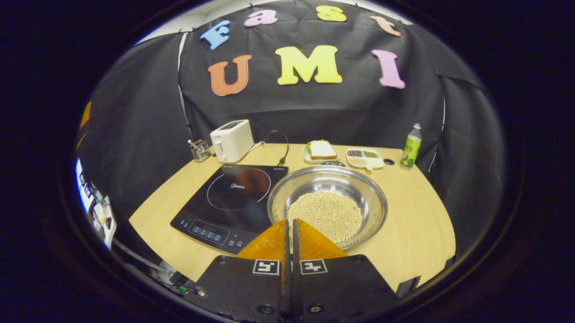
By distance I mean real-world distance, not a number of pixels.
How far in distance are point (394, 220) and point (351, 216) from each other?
14.0 centimetres

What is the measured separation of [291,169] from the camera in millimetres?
562

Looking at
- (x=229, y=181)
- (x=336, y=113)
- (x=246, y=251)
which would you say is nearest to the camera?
(x=246, y=251)

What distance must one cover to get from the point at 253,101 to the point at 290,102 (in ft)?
0.739

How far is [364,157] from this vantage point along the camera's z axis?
57.3cm

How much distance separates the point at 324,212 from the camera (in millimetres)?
332

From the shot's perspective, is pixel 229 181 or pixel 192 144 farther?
pixel 192 144

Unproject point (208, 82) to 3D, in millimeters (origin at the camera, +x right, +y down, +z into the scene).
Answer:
(-535, -620, 691)

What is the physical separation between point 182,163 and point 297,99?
3.477 feet

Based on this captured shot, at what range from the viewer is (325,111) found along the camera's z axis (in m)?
0.749

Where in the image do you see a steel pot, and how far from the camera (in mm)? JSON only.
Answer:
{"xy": [328, 207], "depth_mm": 344}

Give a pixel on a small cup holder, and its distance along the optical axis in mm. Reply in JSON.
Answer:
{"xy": [200, 150], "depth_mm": 642}

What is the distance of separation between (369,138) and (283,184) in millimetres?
696

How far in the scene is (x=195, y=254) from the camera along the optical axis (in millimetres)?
230

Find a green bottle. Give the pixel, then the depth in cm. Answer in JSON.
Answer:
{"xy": [411, 146], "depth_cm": 41.3}

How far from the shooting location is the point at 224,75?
0.664 m

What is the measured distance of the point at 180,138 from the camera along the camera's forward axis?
2.856ft

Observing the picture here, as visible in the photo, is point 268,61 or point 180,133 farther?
point 180,133

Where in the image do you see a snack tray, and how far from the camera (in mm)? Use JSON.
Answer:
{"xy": [364, 157], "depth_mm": 573}

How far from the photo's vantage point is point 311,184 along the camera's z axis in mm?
395

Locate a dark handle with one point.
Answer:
[332, 163]

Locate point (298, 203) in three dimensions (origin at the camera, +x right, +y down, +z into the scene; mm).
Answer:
(26, 115, 365)

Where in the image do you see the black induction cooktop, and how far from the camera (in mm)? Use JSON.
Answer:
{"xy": [233, 197], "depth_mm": 367}
